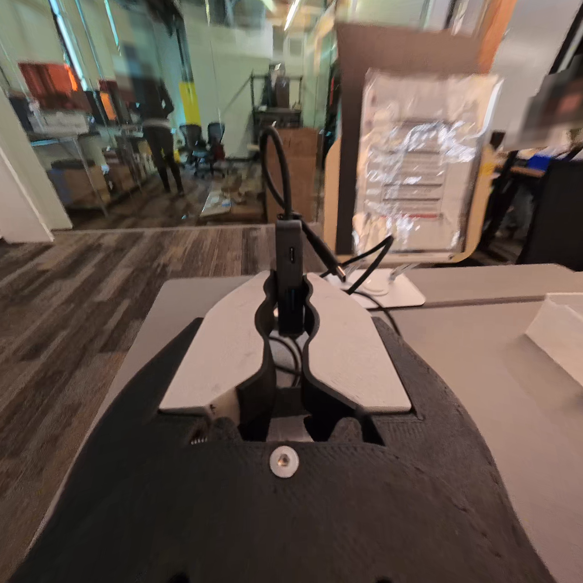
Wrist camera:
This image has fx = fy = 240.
### Tell me whether point <227, 243> is closer to the camera than point <568, 523>. Answer in JSON.
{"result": false}

### Please compute the straight-line distance between point <47, 239> and point <568, 523>. I need it in mm. Answer in JSON.
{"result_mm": 3606}

### How far from the camera would you say point <305, 76> is? I need it in mm. Answer in JSON.
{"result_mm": 4957}

### Which sits further from the lens, point <47, 239> or point <371, 28>? Answer in JSON.
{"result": "point <47, 239>"}

### Between point <400, 121> and point <429, 251>, which is at greater depth? Answer in JSON.
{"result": "point <429, 251>"}

